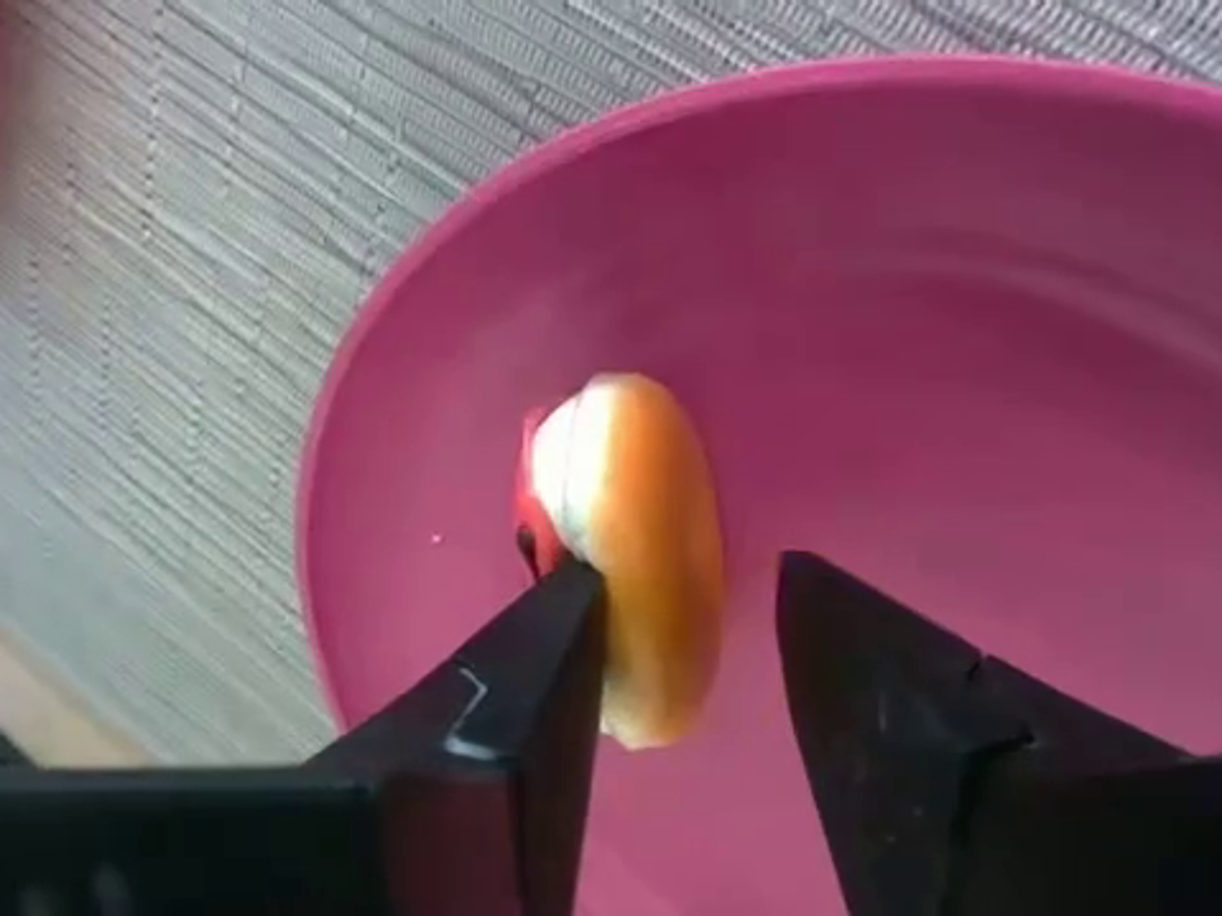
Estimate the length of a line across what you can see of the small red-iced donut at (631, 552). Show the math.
Physical size ≈ 4.3 cm
Edge pixels: (579, 393), (695, 720)
Apparent size = √((695 − 579)² + (720 − 393)²) = 347 px
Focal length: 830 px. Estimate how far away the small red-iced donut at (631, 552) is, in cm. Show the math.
Depth = focal length × physical size / apparent size = 830 × 4.3 / 347 = 10.3 cm
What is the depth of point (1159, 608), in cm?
11.1
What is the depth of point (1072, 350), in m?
0.101
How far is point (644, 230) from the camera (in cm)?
11.1
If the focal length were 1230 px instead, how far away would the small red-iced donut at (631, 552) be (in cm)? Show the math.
Depth = focal length × physical size / apparent size = 1230 × 4.3 / 347 = 15.2 cm
